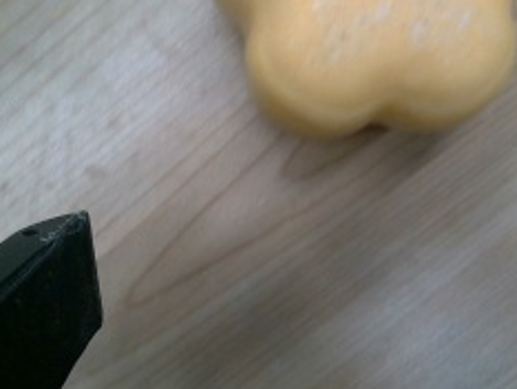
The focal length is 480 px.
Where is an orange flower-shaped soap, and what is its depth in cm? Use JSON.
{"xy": [381, 32], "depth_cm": 8.1}
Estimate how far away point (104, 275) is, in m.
0.12
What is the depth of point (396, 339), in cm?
12.3
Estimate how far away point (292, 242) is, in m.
0.12
